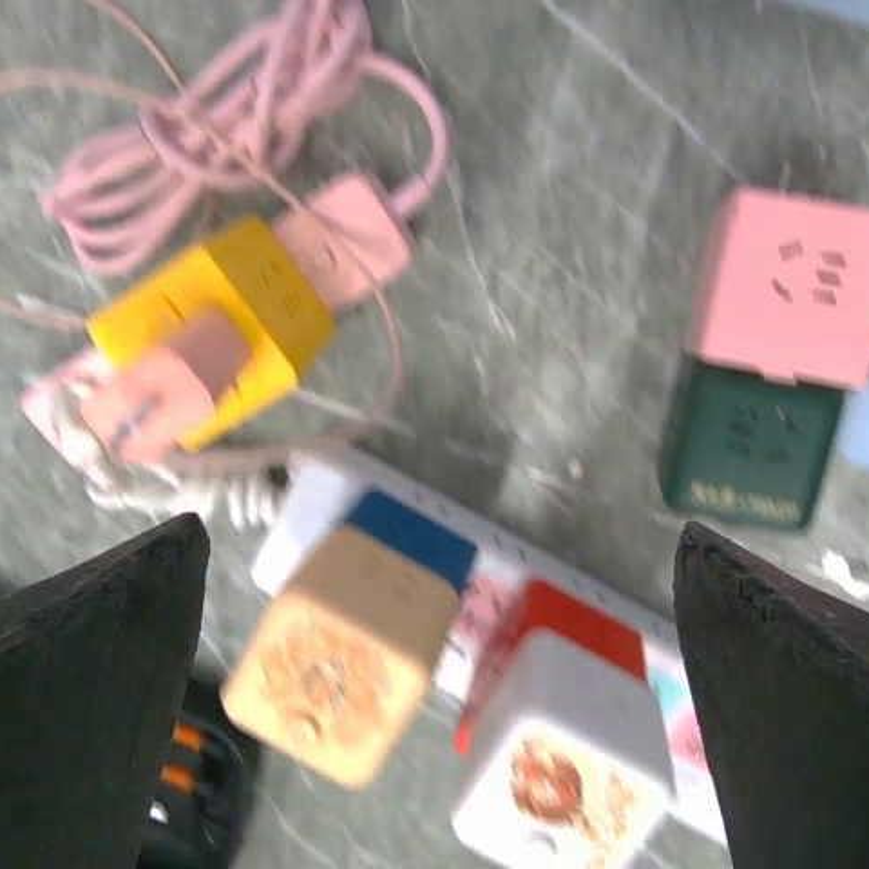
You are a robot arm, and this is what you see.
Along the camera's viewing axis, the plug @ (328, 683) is 24 centimeters out.
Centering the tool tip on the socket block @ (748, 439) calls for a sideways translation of 11 centimeters to the right.
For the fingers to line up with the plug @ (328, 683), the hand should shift 4 centimeters to the left.
